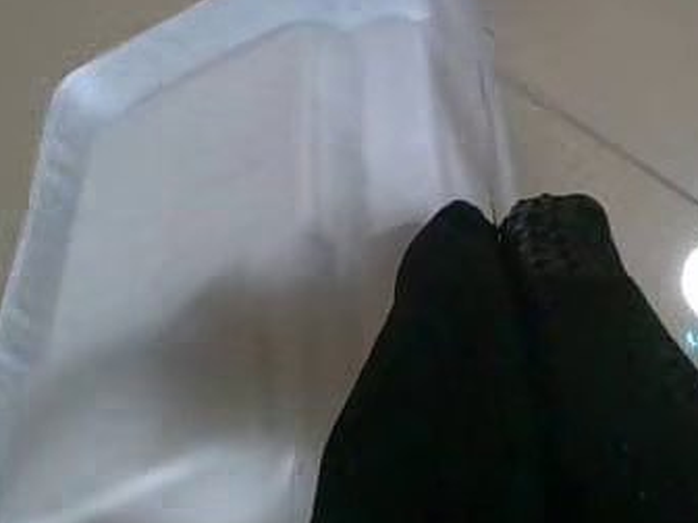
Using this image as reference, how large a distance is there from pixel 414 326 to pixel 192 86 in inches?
4.04

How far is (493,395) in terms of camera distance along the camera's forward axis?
0.065 metres

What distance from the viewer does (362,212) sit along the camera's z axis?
12.3cm

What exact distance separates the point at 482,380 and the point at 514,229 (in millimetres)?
26

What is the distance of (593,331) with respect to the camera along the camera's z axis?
2.69 inches

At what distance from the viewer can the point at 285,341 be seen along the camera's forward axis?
119 mm

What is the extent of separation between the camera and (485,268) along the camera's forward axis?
79 mm

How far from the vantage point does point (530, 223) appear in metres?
0.087

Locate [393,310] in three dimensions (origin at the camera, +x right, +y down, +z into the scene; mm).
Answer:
(4, 4, 77)

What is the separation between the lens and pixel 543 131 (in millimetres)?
632

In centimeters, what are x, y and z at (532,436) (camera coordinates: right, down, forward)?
(1.4, 1.3, 6.4)

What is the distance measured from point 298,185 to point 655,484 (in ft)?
0.274

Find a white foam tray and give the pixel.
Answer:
(242, 304)

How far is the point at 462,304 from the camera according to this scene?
0.238ft
